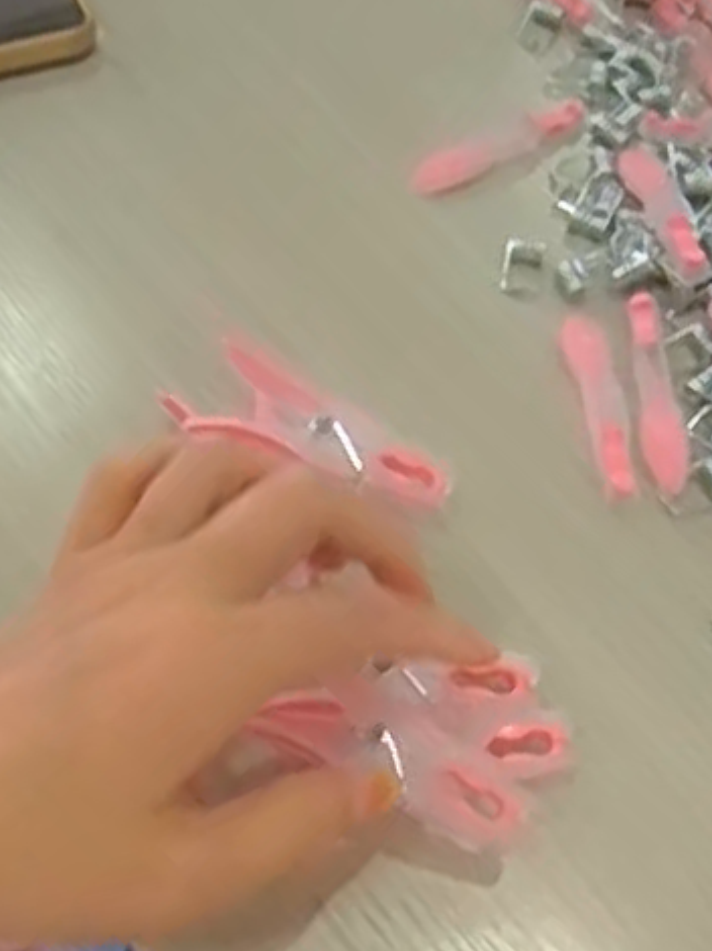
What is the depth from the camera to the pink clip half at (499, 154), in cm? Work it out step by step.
Edges: (413, 184), (584, 116)
Real size across the view ≈ 6.9 cm
Size in pixels = sqrt((584 - 413)^2 + (184 - 116)^2) = 184 px
Focal length ≈ 1250 px
Distance from the camera = focal length * real size / size in pixels = 1250 * 6.9 / 184 = 46.9 cm
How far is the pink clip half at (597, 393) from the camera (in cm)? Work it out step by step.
Edges: (574, 314), (630, 495)
Real size across the view ≈ 6.1 cm
Size in pixels = sqrt((630 - 574)^2 + (495 - 314)^2) = 189 px
Distance from the camera = focal length * real size / size in pixels = 1250 * 6.1 / 189 = 40.3 cm
